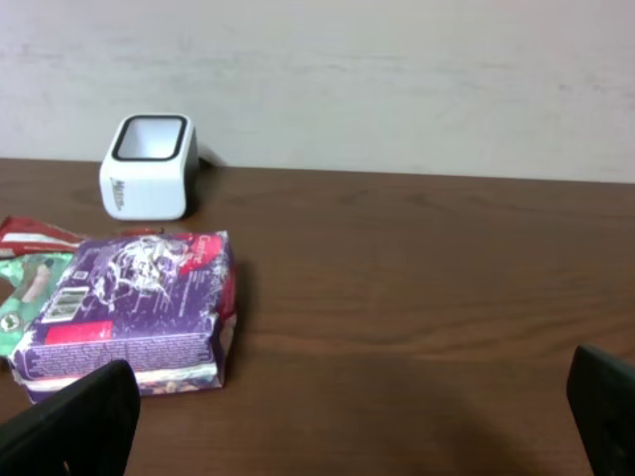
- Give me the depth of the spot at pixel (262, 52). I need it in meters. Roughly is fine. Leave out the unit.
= 0.54
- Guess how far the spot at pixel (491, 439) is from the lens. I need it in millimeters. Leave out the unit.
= 258
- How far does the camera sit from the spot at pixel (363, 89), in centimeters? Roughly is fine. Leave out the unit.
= 56
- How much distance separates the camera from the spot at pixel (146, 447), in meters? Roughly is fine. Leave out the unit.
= 0.26
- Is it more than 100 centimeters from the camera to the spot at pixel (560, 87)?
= no
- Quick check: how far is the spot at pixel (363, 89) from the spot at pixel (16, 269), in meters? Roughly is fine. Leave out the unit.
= 0.42
